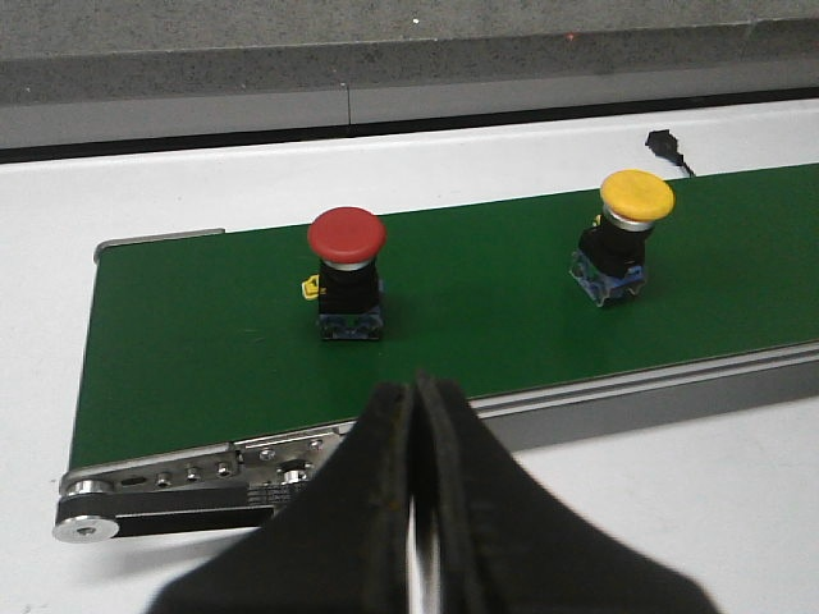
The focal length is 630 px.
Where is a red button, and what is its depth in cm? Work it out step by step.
Location: (346, 236)
Edges: (307, 235), (385, 235)
Apparent size = 385 − 307 = 78 px
Actual size ≈ 3.8 cm
Depth = focal length × actual size ÷ apparent size = 630 × 3.8 ÷ 78 = 30.7 cm
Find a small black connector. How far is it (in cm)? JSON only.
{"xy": [660, 141], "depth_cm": 59.3}
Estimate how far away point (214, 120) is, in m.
0.56
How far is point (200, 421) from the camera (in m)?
0.32
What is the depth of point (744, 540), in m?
0.36
